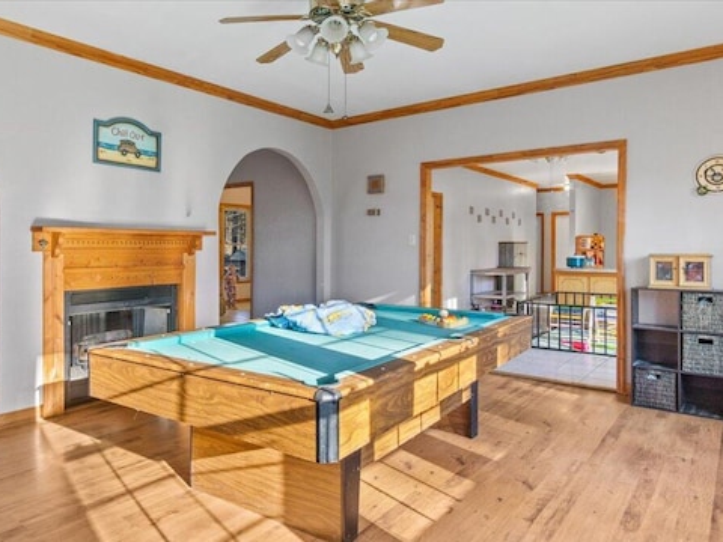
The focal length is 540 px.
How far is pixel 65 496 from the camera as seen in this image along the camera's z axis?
8.05ft

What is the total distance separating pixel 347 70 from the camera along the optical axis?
128 inches

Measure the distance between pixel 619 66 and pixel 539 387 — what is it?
267 cm

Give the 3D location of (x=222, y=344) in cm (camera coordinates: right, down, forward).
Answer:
(-71, 37, 270)

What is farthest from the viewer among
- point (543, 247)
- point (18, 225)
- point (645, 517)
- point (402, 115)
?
point (543, 247)

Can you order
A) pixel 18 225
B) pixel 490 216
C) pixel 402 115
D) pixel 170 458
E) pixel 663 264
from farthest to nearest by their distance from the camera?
pixel 490 216 → pixel 402 115 → pixel 663 264 → pixel 18 225 → pixel 170 458

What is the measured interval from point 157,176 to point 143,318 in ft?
3.85

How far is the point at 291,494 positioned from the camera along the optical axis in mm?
2274

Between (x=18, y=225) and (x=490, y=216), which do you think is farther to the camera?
(x=490, y=216)

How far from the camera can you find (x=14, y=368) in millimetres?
3462

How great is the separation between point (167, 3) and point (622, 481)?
3.67 meters

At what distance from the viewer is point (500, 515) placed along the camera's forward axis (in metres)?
2.45

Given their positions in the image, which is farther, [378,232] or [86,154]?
[378,232]

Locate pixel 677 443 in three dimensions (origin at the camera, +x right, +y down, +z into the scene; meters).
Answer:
(1.91, 1.05, 3.48)

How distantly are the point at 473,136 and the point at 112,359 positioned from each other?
406 centimetres

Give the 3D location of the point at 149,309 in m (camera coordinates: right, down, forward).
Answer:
(-1.74, 0.31, 4.32)

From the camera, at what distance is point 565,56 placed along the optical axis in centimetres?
428

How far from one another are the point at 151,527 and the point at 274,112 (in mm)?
4220

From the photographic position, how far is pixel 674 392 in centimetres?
416

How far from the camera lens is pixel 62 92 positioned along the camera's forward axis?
12.2 ft

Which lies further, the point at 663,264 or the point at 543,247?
the point at 543,247

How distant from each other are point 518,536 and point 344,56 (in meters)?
2.50

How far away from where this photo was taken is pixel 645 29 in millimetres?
3802
